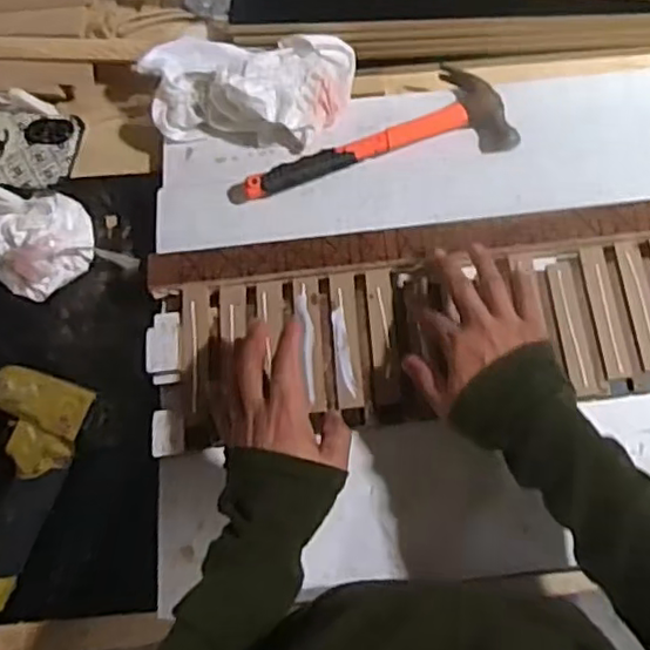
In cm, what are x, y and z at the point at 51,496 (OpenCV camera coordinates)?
(-21.1, 12.9, 61.4)

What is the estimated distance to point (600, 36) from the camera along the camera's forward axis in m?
0.683

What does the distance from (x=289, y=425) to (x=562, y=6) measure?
561mm

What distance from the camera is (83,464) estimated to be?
60.1cm

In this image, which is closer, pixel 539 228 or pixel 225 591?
pixel 225 591

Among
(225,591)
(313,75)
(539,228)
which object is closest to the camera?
(225,591)

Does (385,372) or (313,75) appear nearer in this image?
(385,372)

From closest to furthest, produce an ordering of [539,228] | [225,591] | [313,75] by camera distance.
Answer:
1. [225,591]
2. [539,228]
3. [313,75]

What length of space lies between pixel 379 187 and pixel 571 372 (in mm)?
231

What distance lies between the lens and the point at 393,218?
0.619 m

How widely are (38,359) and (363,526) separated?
12.32 inches

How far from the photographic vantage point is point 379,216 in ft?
2.032

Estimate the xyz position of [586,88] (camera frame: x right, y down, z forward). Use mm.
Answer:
(257, -231, 635)

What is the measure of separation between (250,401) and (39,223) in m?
0.290

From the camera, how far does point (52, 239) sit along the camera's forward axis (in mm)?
643

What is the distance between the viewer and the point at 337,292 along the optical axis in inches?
23.48

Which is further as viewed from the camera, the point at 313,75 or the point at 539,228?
the point at 313,75

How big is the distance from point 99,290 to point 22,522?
0.194 meters

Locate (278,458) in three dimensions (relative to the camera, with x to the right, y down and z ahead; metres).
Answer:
(-0.026, 0.082, 0.477)

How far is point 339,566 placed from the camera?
0.565 meters

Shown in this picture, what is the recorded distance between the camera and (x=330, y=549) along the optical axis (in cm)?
56.8

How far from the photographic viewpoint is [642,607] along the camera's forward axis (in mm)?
399

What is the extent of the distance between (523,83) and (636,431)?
0.338 metres
